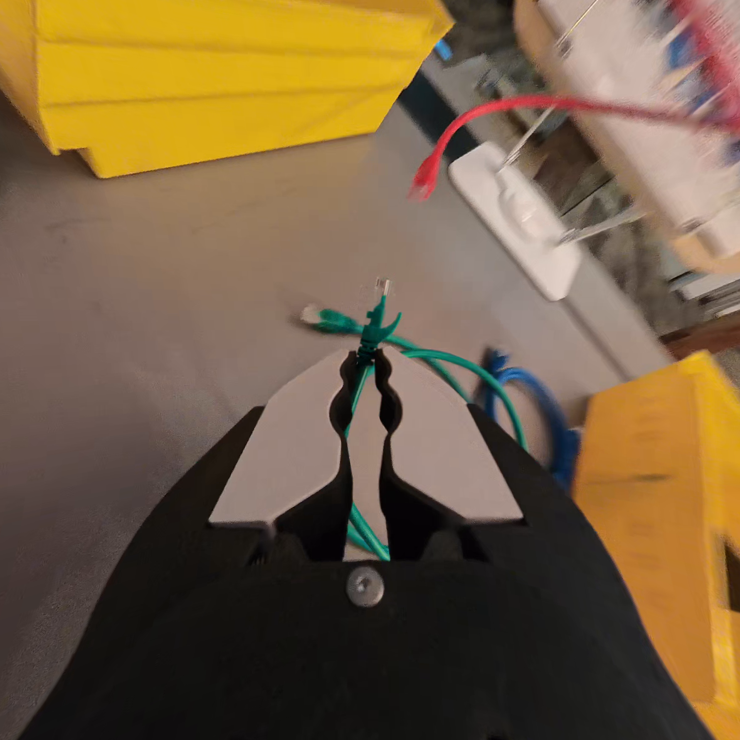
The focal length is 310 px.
Q1. Give me the range from the camera to the grey table at (180, 280). [centimetres] Leave out the unit.
A1. 19.0

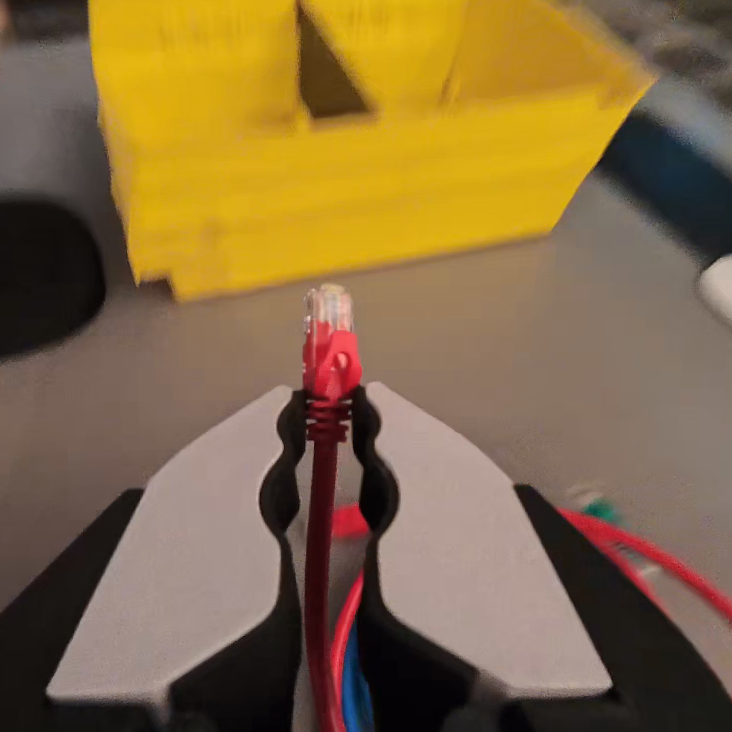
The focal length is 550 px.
Q2. Give me the range from the camera to the spot at (133, 635). [centimetres] Leave out the unit.
A2. 6.5

